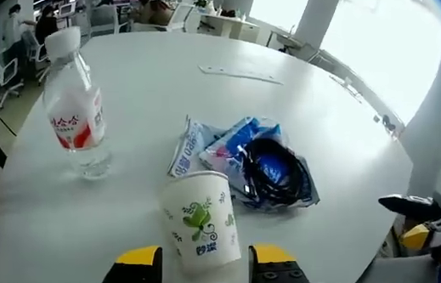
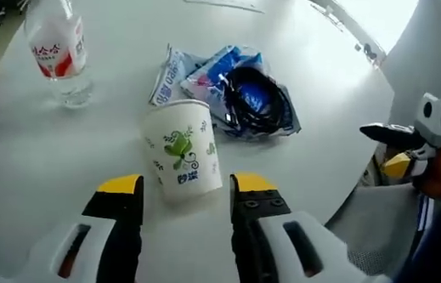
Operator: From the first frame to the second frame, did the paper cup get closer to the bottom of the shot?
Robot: No.
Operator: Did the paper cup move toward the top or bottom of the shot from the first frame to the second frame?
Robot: Top.
